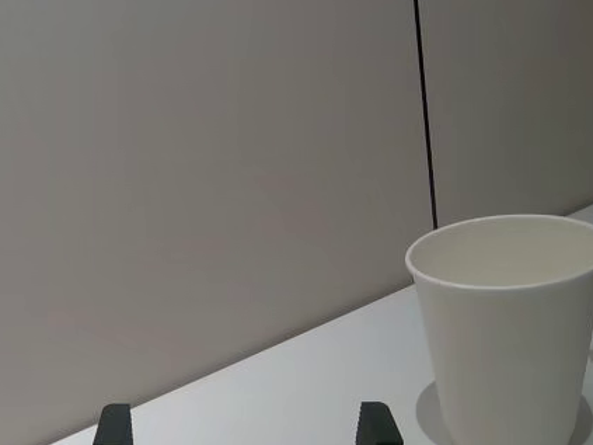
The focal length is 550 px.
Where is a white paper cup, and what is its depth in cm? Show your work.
Location: (508, 339)
Opposite edges: (424, 320), (587, 355)
Apparent size = √((587 − 424)² + (355 − 320)²) = 167 px
Physical size ≈ 7.8 cm
Distance = focal length × physical size / apparent size = 550 × 7.8 / 167 = 25.7 cm
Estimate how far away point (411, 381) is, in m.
0.37
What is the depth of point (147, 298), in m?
0.41
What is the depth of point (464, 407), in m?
0.28
